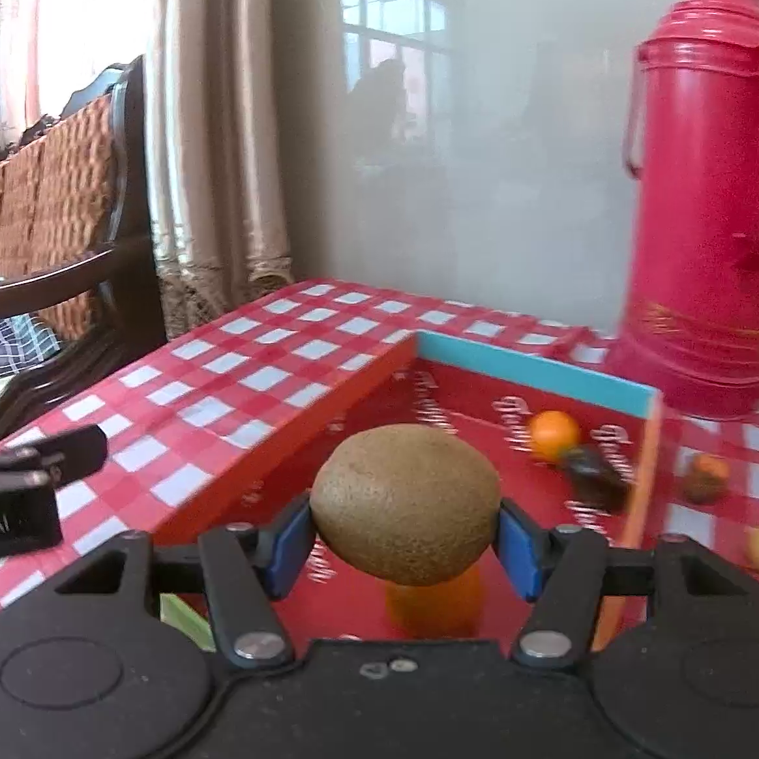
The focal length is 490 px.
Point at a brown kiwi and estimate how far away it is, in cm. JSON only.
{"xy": [405, 502], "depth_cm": 11.0}
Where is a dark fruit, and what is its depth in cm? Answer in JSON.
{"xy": [596, 478], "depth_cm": 24.1}
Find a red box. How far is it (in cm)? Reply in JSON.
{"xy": [287, 432], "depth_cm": 23.9}
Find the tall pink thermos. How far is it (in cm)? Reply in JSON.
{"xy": [717, 210], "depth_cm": 26.8}
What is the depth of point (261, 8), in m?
0.469
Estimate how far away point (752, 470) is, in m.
0.275
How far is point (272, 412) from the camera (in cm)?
35.4
